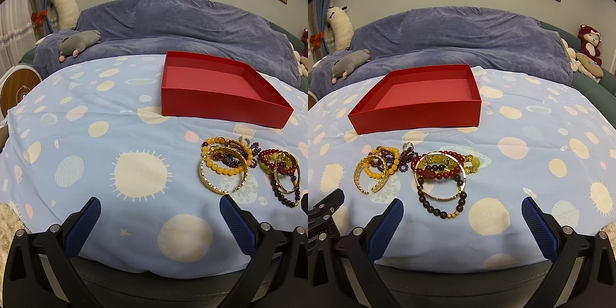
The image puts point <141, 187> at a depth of 15.0 cm.
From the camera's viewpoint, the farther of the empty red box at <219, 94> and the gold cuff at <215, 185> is the empty red box.
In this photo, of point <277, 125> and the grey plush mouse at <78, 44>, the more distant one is the grey plush mouse at <78, 44>.
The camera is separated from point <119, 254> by 10.9 cm.
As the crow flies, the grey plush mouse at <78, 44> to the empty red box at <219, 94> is 116.0 cm.
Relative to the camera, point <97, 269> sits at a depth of 10.0 cm.
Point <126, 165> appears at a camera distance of 16.8 cm.
